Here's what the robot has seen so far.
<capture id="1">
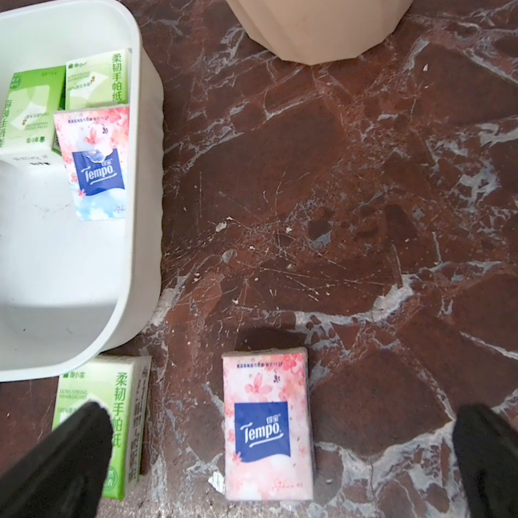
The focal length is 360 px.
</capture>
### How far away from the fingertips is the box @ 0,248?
I'd put it at 30.6 cm.

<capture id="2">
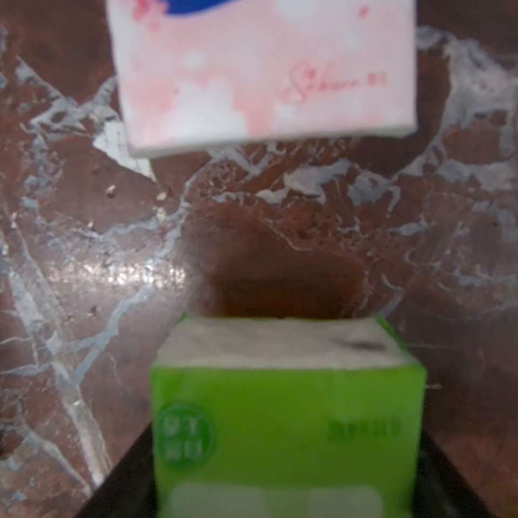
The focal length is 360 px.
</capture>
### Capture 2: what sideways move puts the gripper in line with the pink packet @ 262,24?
For the pink packet @ 262,24: 0.4 cm left.

